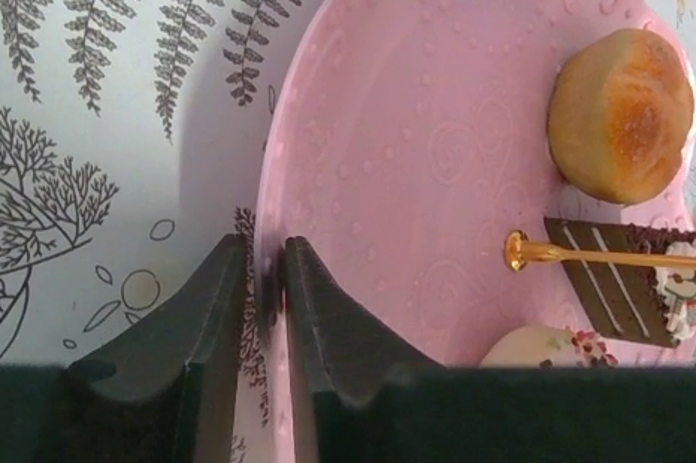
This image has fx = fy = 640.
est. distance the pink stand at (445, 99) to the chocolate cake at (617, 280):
9.6 centimeters
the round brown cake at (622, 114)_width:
5.0 centimeters
